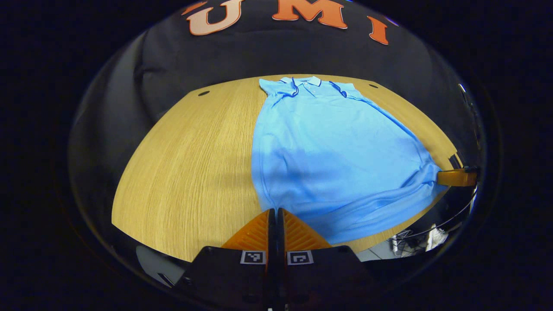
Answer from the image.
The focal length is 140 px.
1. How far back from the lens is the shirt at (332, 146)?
21.8 cm
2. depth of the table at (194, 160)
22.5 cm
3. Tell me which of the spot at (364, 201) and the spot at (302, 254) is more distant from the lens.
The spot at (364, 201)
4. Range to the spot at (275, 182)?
18.4 cm
